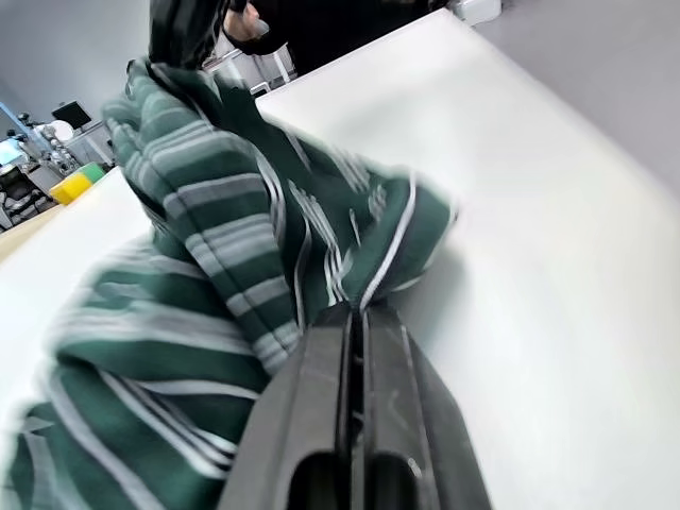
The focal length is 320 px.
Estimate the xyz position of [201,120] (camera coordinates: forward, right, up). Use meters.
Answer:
(0.110, -0.050, 0.054)

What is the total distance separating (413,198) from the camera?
100 millimetres

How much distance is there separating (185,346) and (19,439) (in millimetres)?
56

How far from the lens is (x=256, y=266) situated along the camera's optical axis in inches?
3.76

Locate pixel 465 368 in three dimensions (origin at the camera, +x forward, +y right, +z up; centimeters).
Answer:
(11.0, 4.0, -3.1)

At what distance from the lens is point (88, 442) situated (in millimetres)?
75

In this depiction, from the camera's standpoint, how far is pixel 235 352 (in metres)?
0.089

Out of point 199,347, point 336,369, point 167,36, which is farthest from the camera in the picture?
point 167,36

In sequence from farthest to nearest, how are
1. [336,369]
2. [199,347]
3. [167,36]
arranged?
[167,36] > [199,347] > [336,369]

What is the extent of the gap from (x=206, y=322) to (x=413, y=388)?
61 millimetres

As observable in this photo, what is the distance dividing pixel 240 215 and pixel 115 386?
0.055 m

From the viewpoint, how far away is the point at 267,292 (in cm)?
9.4

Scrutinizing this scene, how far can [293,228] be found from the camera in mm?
111

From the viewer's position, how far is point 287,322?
0.304 ft

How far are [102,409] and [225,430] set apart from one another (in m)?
0.030

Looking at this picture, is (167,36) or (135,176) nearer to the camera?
(135,176)

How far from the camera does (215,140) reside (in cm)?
10.1

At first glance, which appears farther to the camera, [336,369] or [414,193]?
[414,193]

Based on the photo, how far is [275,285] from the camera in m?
0.096

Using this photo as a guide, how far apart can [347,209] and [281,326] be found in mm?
51

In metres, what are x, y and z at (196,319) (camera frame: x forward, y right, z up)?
(0.090, -0.042, -0.011)

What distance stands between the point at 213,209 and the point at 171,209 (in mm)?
12
